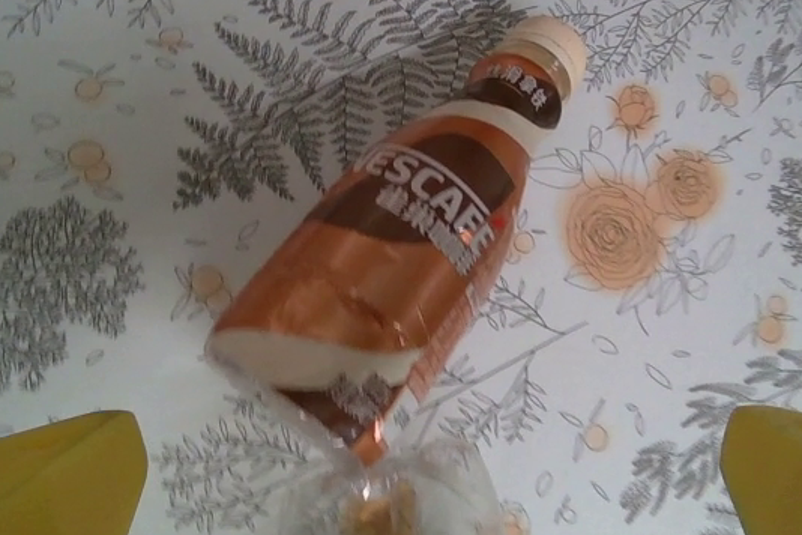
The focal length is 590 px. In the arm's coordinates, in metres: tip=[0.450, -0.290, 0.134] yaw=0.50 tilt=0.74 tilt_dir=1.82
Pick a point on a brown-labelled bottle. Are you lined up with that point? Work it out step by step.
Brown-labelled bottle: pixel (418, 257)
Spot straight below the gripper: (386, 416)
Offset right in the image ≈ 0.008 m
Offset up in the image ≈ 0.039 m
Image right, in the arm's axes = (cos(yaw), sin(yaw)) = (cos(0.50), sin(0.50)) = (0.878, 0.479)
Image up, in the arm's axes = (-sin(yaw), cos(yaw)) = (-0.479, 0.878)
Move = offset right × image right + offset up × image up = 0.008 × (0.878, 0.479) + 0.039 × (-0.479, 0.878) = (-0.012, 0.038) m
Goal = tip + move = (0.450, -0.290) + (-0.012, 0.038) = (0.438, -0.252) m
Length of the move = √((-0.012)² + 0.038²) = 0.040 m
Lined up (within 0.02 m)? 0.040 ≥ 0.02, so no
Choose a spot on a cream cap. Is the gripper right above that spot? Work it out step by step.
Cream cap: pixel (551, 44)
Spot straight below the gripper: (386, 416)
Offset right in the image ≈ 0.061 m
Offset up in the image ≈ 0.122 m
Image right, in the arm's axes = (cos(yaw), sin(yaw)) = (cos(0.50), sin(0.50)) = (0.878, 0.479)
Image up, in the arm's axes = (-sin(yaw), cos(yaw)) = (-0.479, 0.878)
Move = offset right × image right + offset up × image up = 0.061 × (0.878, 0.479) + 0.122 × (-0.479, 0.878) = (-0.005, 0.136) m
Goal = tip + move = (0.450, -0.290) + (-0.005, 0.136) = (0.445, -0.154) m
Length of the move = √((-0.005)² + 0.136²) = 0.136 m
Lined up (within 0.02 m)? 0.136 ≥ 0.02, so no
